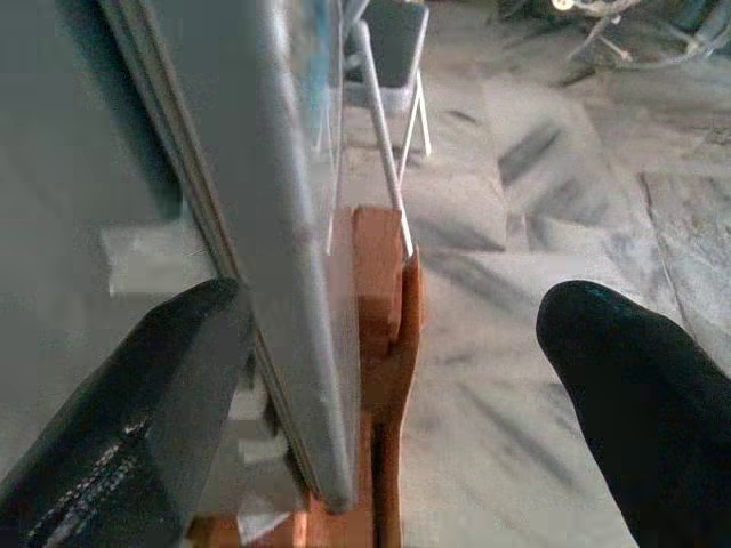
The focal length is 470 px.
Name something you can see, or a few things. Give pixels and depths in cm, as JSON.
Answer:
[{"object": "fridge door", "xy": [291, 287], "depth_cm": 16.8}]

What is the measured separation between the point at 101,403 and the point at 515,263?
105.3 cm

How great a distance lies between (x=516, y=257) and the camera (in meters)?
1.059

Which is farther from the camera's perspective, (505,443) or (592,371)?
(505,443)

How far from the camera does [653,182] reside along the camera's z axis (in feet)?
4.090

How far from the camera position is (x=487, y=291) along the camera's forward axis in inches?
39.22

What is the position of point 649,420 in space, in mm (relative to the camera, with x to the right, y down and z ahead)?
(40, 21, 66)

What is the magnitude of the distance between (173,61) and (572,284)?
0.315 ft

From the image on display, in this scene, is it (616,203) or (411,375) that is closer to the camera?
(411,375)

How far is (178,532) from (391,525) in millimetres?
680

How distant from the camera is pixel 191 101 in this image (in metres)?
0.108

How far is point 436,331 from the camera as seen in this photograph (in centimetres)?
93.4

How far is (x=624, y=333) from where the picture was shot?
73 mm

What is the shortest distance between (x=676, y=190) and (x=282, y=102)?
1407 millimetres

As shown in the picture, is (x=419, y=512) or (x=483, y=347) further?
(x=483, y=347)

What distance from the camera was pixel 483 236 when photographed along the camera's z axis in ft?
3.593

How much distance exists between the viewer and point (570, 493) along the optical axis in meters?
0.755

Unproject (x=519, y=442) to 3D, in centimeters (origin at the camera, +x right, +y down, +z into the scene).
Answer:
(26.1, 29.4, 80.4)
